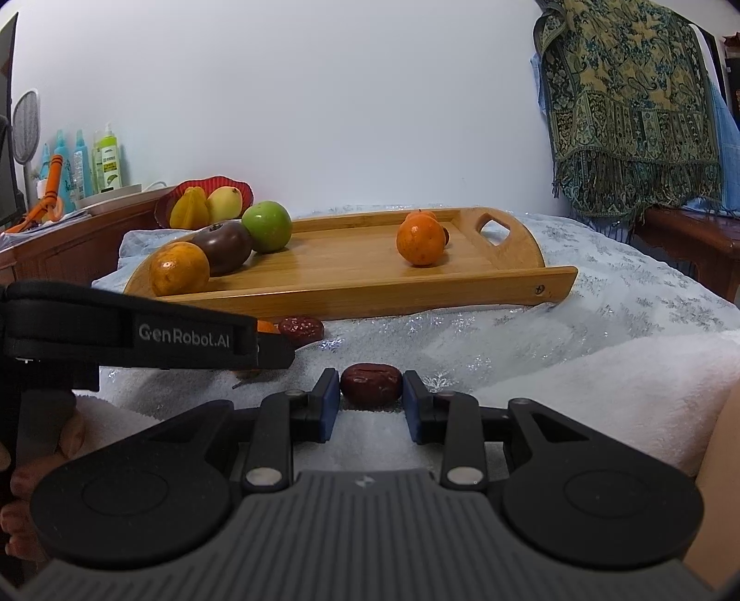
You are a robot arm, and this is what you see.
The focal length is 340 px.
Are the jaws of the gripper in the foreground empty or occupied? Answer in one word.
Occupied

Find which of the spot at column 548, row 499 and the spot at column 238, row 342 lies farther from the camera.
spot at column 238, row 342

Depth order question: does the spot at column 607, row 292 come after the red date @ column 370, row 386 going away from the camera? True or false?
True.

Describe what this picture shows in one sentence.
A black gripper holds a wrinkled dark red date above a cloth-covered surface, with a wooden tray of fruit behind it and a patterned fringed cloth hanging at the right.

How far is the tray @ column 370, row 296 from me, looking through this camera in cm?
22.1

